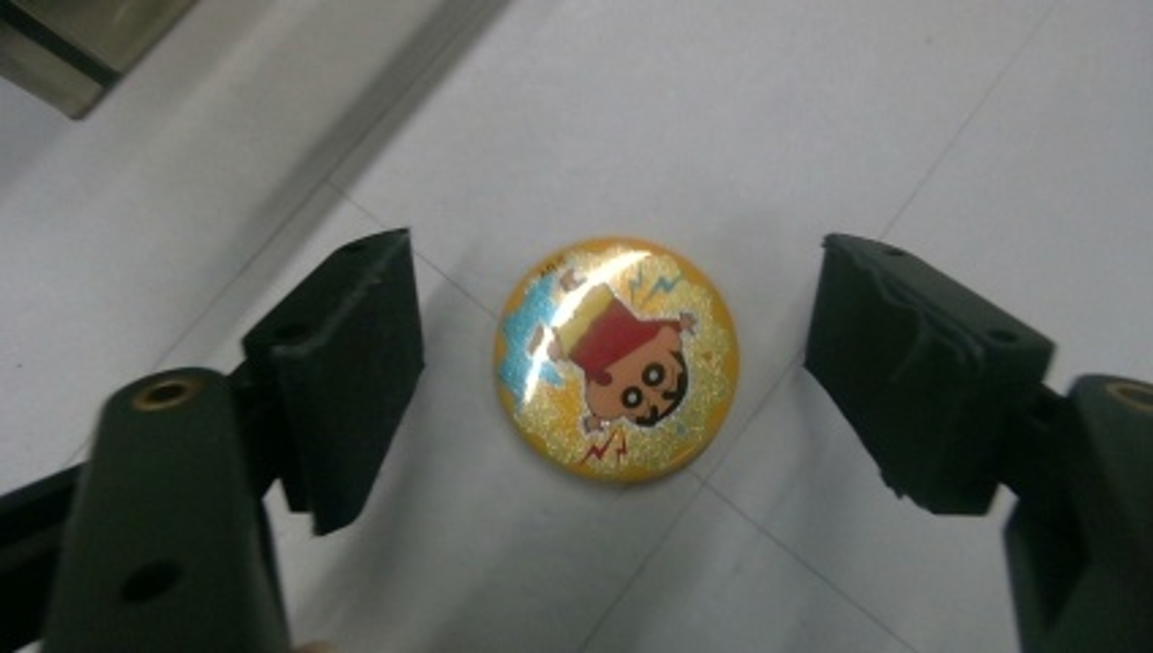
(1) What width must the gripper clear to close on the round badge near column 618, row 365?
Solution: 1.7 inches
